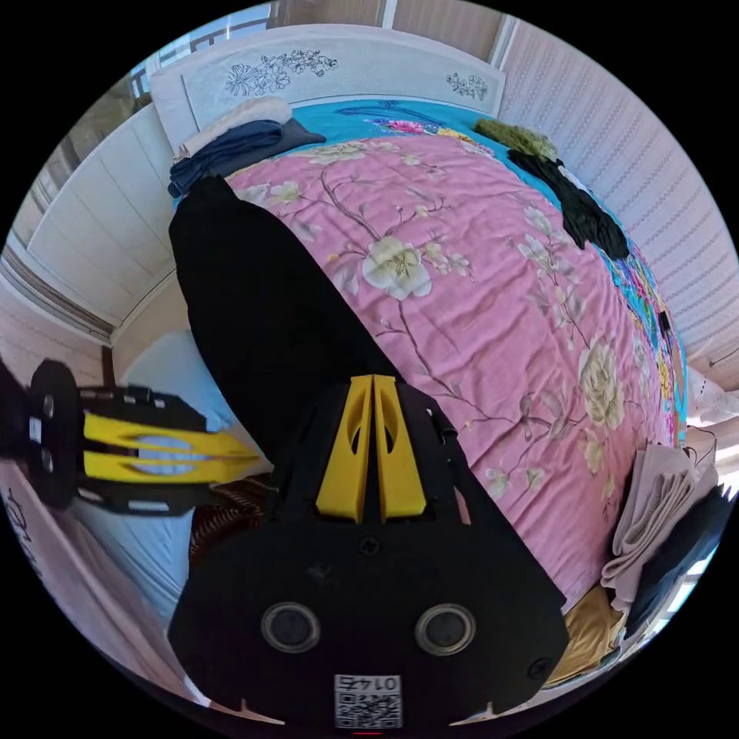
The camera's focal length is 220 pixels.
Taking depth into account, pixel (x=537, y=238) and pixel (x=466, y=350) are 33 cm apart.
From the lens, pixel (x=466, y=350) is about 22 cm away.
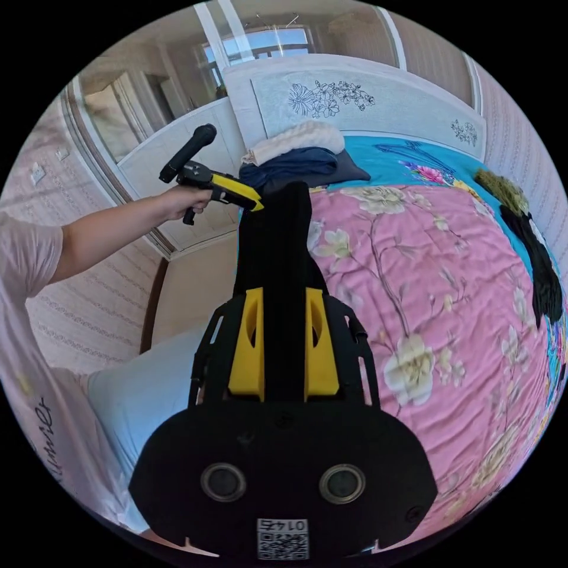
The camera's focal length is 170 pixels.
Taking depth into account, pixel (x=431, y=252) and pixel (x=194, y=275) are 132 cm apart.
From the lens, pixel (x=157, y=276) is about 109 cm away.
